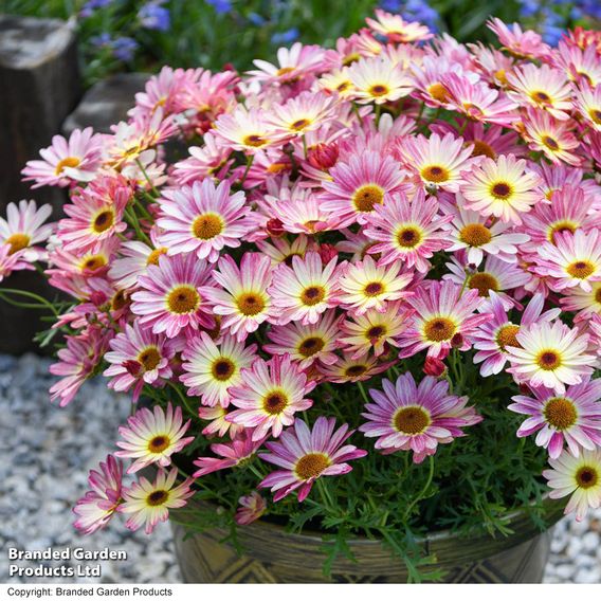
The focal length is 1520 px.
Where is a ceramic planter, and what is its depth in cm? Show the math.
Pixel: (370, 554)
Opposite edges: (180, 558), (548, 551)
Apparent size = √((548 - 180)² + (558 - 551)²) = 368 px
Actual size ≈ 21.2 cm
Distance from the camera = focal length · actual size / apparent size = 1520 · 21.2 / 368 = 87.6 cm
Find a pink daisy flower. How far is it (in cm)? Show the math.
Pixel: (416, 416)
Opposite edges: (365, 418), (478, 415)
Apparent size = √((478 - 365)² + (418 - 415)²) = 113 px
Actual size ≈ 5.8 cm
Distance from the camera = focal length · actual size / apparent size = 1520 · 5.8 / 113 = 78.0 cm
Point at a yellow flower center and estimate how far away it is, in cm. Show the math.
Pixel: (411, 420)
Opposite edges: (393, 421), (431, 420)
Apparent size = √((431 - 393)² + (421 - 420)²) = 38 px
Actual size ≈ 1.9 cm
Distance from the camera = focal length · actual size / apparent size = 1520 · 1.9 / 38 = 76.0 cm
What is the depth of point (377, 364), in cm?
78.9
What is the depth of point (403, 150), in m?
0.82
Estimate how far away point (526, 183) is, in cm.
79.6
